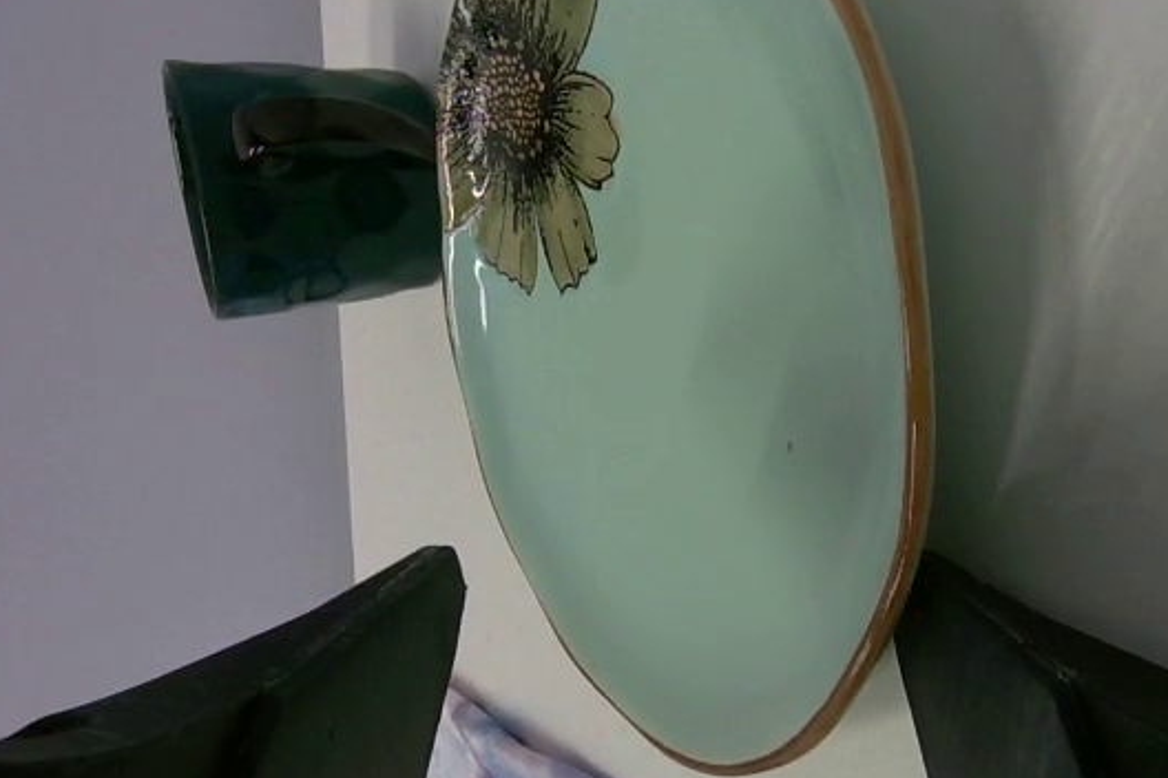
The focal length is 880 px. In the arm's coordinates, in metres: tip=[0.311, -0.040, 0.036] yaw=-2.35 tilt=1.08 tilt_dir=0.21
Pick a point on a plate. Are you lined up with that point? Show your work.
Plate: pixel (689, 299)
Spot straight below the gripper: (800, 529)
Gap right in the picture ~ -0.041 m
Gap up in the picture ~ 0.036 m
Picture right, in the arm's axes = (cos(yaw), sin(yaw)) = (cos(-2.35), sin(-2.35)) = (-0.703, -0.711)
Picture up, in the arm's axes = (-sin(yaw), cos(yaw)) = (0.711, -0.703)
Move = gap right * picture right + gap up * picture up = -0.041 * (-0.703, -0.711) + 0.036 * (0.711, -0.703) = (0.054, 0.004) m
Goal = tip + move = (0.311, -0.040) + (0.054, 0.004) = (0.365, -0.036) m
Distance to move = sqrt(0.054**2 + 0.004**2) = 0.054 m
Lined up (within 0.02 m)? 0.054 >= 0.02, so no
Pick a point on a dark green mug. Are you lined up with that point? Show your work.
Dark green mug: pixel (310, 193)
Spot straight below the gripper: (800, 529)
Gap right in the picture ~ -0.200 m
Gap up in the picture ~ 0.054 m
Picture right, in the arm's axes = (cos(yaw), sin(yaw)) = (cos(-2.35), sin(-2.35)) = (-0.703, -0.711)
Picture up, in the arm's axes = (-sin(yaw), cos(yaw)) = (0.711, -0.703)
Move = gap right * picture right + gap up * picture up = -0.200 * (-0.703, -0.711) + 0.054 * (0.711, -0.703) = (0.179, 0.104) m
Goal = tip + move = (0.311, -0.040) + (0.179, 0.104) = (0.490, 0.064) m
Distance to move = sqrt(0.179**2 + 0.104**2) = 0.207 m
Lined up (within 0.02 m)? 0.207 >= 0.02, so no
